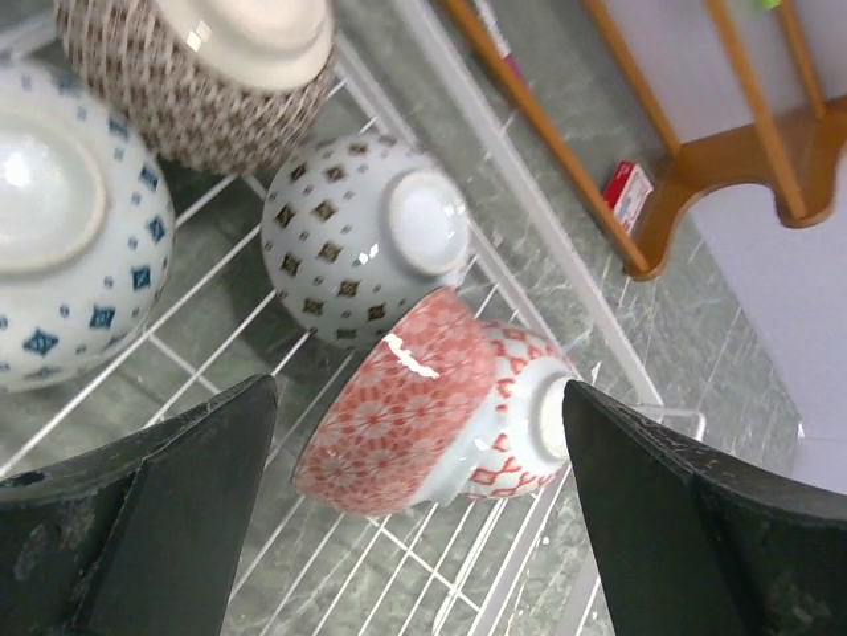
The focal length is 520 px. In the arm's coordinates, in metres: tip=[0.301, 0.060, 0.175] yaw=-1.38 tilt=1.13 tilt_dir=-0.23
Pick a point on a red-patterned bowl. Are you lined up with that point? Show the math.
Red-patterned bowl: pixel (410, 400)
Spot straight below the gripper: (339, 383)
Offset right in the picture ≈ 0.023 m
Offset up in the picture ≈ -0.007 m
Picture right, in the arm's axes = (cos(yaw), sin(yaw)) = (cos(-1.38), sin(-1.38)) = (0.190, -0.982)
Picture up, in the arm's axes = (-sin(yaw), cos(yaw)) = (0.982, 0.190)
Move = offset right · picture right + offset up · picture up = 0.023 · (0.190, -0.982) + (-0.007) · (0.982, 0.190) = (-0.003, -0.024) m
Goal = tip + move = (0.301, 0.060) + (-0.003, -0.024) = (0.298, 0.036) m
Length of the move = √((-0.003)² + (-0.024)²) = 0.024 m
Lined up (within 0.02 m)? 0.024 ≥ 0.02, so no
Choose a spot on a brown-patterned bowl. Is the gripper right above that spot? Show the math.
Brown-patterned bowl: pixel (216, 118)
Spot straight below the gripper: (339, 383)
Offset right in the picture ≈ -0.036 m
Offset up in the picture ≈ 0.104 m
Picture right, in the arm's axes = (cos(yaw), sin(yaw)) = (cos(-1.38), sin(-1.38)) = (0.190, -0.982)
Picture up, in the arm's axes = (-sin(yaw), cos(yaw)) = (0.982, 0.190)
Move = offset right · picture right + offset up · picture up = -0.036 · (0.190, -0.982) + 0.104 · (0.982, 0.190) = (0.095, 0.055) m
Goal = tip + move = (0.301, 0.060) + (0.095, 0.055) = (0.396, 0.115) m
Length of the move = √(0.095² + 0.055²) = 0.110 m
Lined up (within 0.02 m)? 0.110 ≥ 0.02, so no
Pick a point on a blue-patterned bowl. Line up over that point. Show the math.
Blue-patterned bowl: pixel (86, 211)
Spot straight below the gripper: (339, 383)
Offset right in the picture ≈ -0.079 m
Offset up in the picture ≈ 0.052 m
Picture right, in the arm's axes = (cos(yaw), sin(yaw)) = (cos(-1.38), sin(-1.38)) = (0.190, -0.982)
Picture up, in the arm's axes = (-sin(yaw), cos(yaw)) = (0.982, 0.190)
Move = offset right · picture right + offset up · picture up = -0.079 · (0.190, -0.982) + 0.052 · (0.982, 0.190) = (0.036, 0.087) m
Goal = tip + move = (0.301, 0.060) + (0.036, 0.087) = (0.337, 0.147) m
Length of the move = √(0.036² + 0.087²) = 0.094 m
Lined up already (within 0.02 m)? 0.094 ≥ 0.02, so no
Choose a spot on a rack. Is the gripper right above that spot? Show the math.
Rack: pixel (360, 542)
Spot straight below the gripper: (339, 383)
Offset right in the picture ≈ 0.088 m
Offset up in the picture ≈ -0.104 m
Picture right, in the arm's axes = (cos(yaw), sin(yaw)) = (cos(-1.38), sin(-1.38)) = (0.190, -0.982)
Picture up, in the arm's axes = (-sin(yaw), cos(yaw)) = (0.982, 0.190)
Move = offset right · picture right + offset up · picture up = 0.088 · (0.190, -0.982) + (-0.104) · (0.982, 0.190) = (-0.085, -0.106) m
Goal = tip + move = (0.301, 0.060) + (-0.085, -0.106) = (0.216, -0.046) m
Length of the move = √((-0.085)² + (-0.106)²) = 0.136 m
Lined up (within 0.02 m)? 0.136 ≥ 0.02, so no
